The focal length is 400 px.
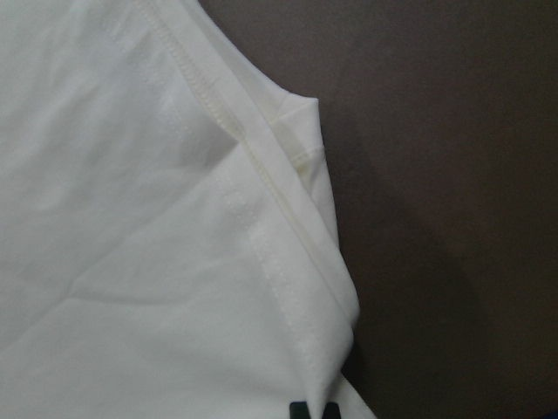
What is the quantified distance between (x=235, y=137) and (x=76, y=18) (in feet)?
0.34

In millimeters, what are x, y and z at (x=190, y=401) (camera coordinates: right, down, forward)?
(-46, 100, 209)

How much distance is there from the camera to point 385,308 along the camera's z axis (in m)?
0.18

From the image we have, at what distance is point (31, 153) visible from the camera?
0.667ft

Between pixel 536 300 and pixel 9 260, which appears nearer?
pixel 536 300

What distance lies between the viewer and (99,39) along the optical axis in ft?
0.66

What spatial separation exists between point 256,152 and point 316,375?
0.10m

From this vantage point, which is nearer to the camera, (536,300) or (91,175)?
(536,300)

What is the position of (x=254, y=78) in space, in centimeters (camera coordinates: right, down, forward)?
(-1.2, -6.1, 19.1)

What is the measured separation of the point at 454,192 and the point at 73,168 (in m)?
0.18

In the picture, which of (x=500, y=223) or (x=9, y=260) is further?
(x=9, y=260)

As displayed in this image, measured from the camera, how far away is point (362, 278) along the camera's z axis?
0.599 feet

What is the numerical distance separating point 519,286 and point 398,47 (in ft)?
0.39

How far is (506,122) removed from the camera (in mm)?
177

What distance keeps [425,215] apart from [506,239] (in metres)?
0.04

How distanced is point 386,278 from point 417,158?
5.5cm

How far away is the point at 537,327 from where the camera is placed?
0.17 metres

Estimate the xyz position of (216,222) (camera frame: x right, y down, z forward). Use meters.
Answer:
(-0.033, 0.007, 0.210)

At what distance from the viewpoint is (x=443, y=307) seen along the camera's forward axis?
0.18 m

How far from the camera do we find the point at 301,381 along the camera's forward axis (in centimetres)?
17.9

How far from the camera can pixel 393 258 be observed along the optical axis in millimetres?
181
